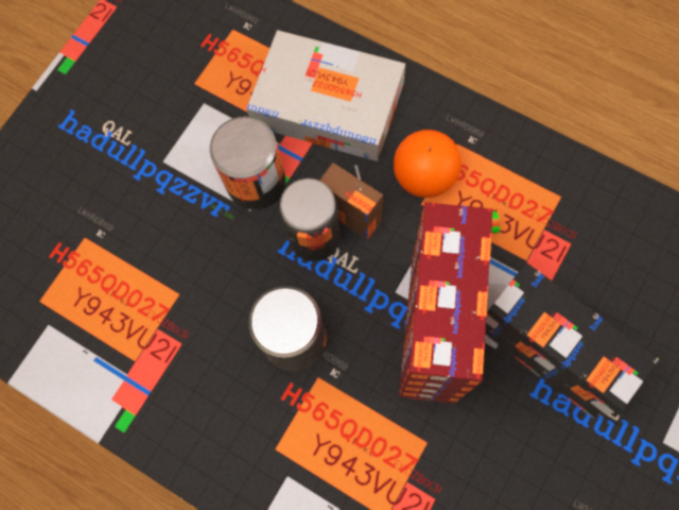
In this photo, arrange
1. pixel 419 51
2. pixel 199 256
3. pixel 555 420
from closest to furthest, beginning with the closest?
pixel 555 420 → pixel 199 256 → pixel 419 51

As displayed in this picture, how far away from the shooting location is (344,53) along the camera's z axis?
906 mm

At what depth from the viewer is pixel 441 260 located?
25.89 inches

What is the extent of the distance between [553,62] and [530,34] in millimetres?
100

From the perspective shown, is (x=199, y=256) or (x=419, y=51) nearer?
(x=199, y=256)

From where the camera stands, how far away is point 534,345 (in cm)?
75.3

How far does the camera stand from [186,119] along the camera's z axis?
3.088 feet

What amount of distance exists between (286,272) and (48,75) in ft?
1.38

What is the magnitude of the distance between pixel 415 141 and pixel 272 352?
294 millimetres

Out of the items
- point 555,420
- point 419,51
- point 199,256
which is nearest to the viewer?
point 555,420

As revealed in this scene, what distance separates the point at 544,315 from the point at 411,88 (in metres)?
0.35

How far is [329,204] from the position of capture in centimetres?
77.6

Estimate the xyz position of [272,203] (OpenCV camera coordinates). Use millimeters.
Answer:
(-82, -63, 895)

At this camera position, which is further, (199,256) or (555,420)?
(199,256)

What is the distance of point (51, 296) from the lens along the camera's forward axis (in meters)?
0.88

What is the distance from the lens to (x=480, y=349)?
63.4 centimetres

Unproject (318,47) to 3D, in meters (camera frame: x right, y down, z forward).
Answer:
(-0.026, -0.256, 0.909)

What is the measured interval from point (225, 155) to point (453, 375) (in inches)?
13.91

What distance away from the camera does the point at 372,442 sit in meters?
0.82

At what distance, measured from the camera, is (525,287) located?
763 millimetres

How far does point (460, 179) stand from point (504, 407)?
0.909 ft

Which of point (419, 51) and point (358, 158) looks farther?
point (419, 51)

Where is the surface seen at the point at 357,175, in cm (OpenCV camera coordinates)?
(2.1, -9.7, 90.7)
